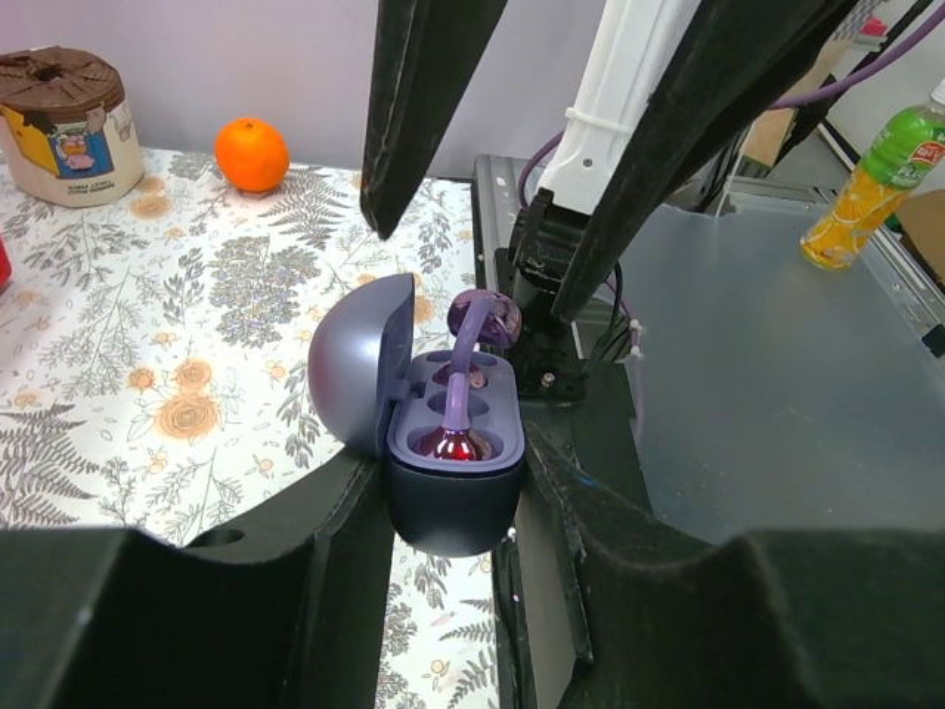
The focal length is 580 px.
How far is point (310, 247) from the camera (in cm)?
60.0
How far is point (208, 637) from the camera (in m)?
0.046
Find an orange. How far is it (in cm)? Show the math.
Location: (251, 152)
Opposite edges: (228, 180), (277, 131)
Apparent size = sqrt((277 - 228)^2 + (180 - 131)^2) = 69 px
True size: about 7.5 cm
Depth = focal length * true size / apparent size = 580 * 7.5 / 69 = 63.0 cm
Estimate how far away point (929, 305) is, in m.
0.689
